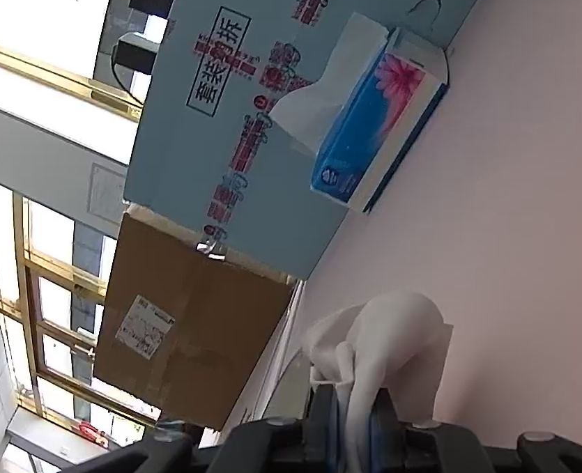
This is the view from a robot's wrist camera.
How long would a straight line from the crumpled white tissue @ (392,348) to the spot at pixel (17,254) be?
Estimated: 162.3 in.
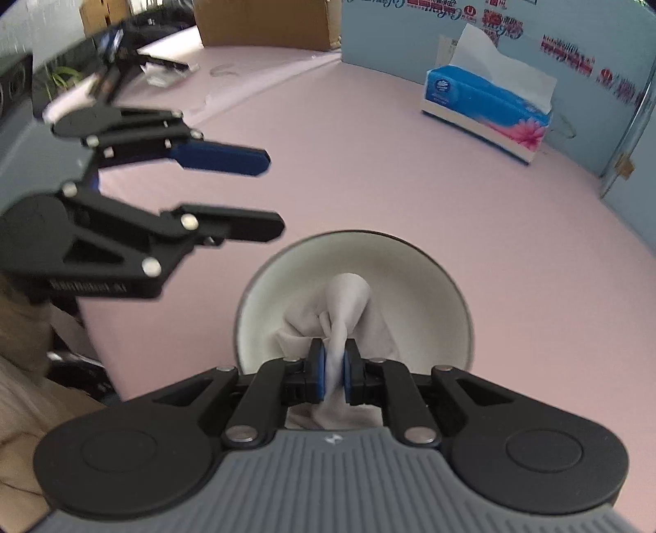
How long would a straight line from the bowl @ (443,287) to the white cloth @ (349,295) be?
Estimated: 1.9 in.
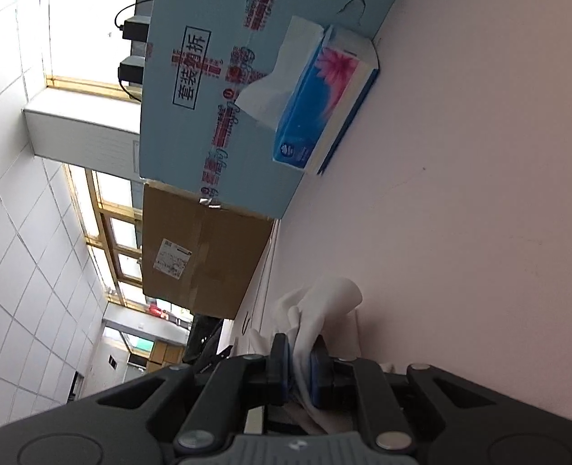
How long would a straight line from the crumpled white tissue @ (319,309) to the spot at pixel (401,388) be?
Estimated: 2.1 in.
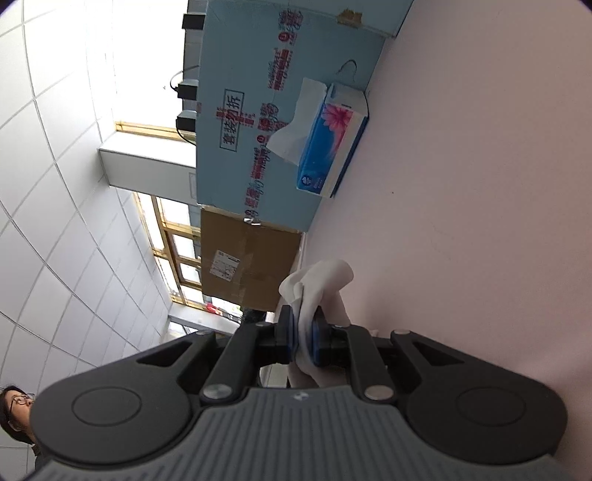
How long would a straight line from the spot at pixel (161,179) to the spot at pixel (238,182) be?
Estimated: 89.2 in.
